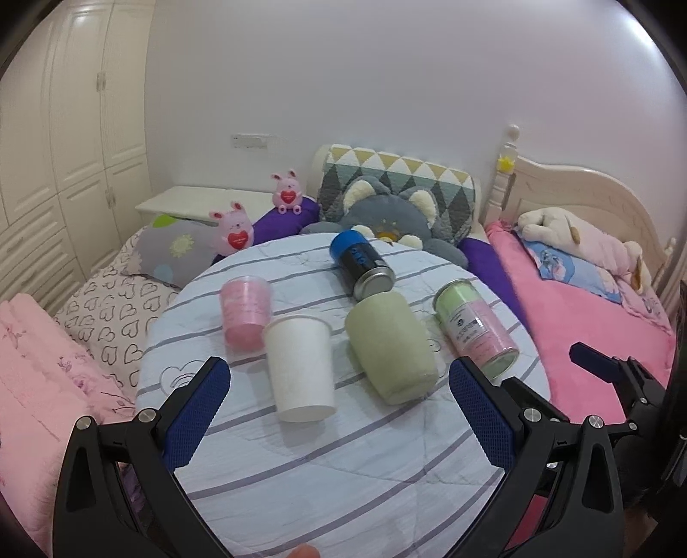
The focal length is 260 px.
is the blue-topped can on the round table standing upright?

No, it's lying on its side.

Which is closer to the camera if you compare the spot at (343,463) and pixel (336,291)? Answer in a sentence.

The spot at (343,463) sits closer.

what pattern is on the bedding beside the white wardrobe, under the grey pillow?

It has dark heart outlines on a pale background.

Along the viewing direction, how far away is pixel (455,240)? Tell me briefly.

Estimated at 101.1cm.

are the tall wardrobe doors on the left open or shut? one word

Shut

Camera distance of pixel (386,325)? Tell me briefly.

Close to 25.8cm.

Can you tell me which is farther away, pixel (259,210) or pixel (335,248)? Answer in a sentence.

Pixel (259,210) is more distant.

